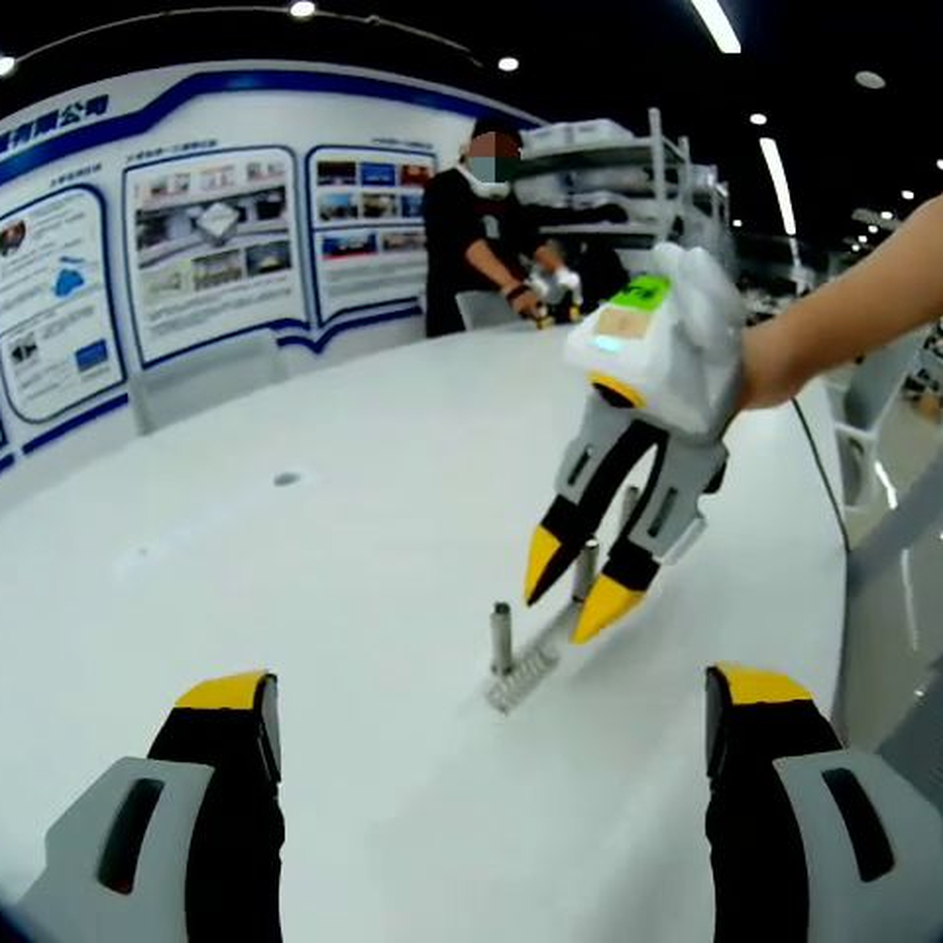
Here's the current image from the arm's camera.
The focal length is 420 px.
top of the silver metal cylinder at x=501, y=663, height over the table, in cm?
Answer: 6
